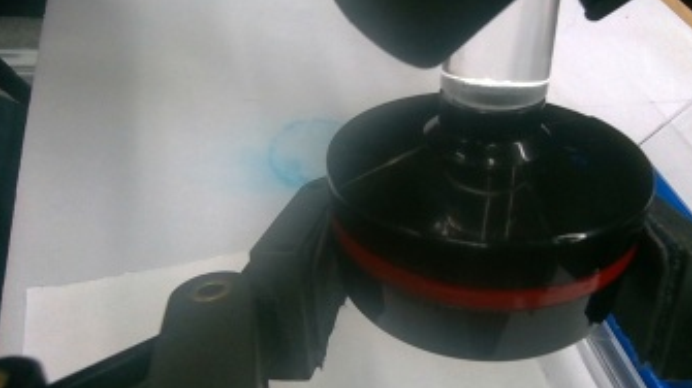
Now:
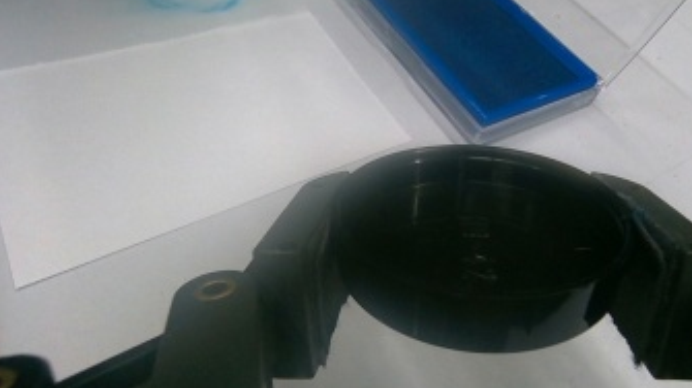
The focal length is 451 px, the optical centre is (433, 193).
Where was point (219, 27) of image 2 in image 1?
hidden
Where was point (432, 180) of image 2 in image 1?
moved
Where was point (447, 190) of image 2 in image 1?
moved
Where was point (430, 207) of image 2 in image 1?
moved
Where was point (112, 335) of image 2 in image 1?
out of view
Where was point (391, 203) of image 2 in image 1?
moved
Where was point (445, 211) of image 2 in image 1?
moved
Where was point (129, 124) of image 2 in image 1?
out of view
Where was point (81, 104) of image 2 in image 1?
hidden
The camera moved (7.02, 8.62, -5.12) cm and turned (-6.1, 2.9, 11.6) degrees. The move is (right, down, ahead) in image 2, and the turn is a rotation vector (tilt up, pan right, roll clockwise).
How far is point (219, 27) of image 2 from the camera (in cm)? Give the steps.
Same point in image 1: hidden, so can't triangulate
Depth ≈ 23.0 cm
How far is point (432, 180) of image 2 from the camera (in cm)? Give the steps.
Same point in image 1: it moved, so can't triangulate
Depth ≈ 9.0 cm
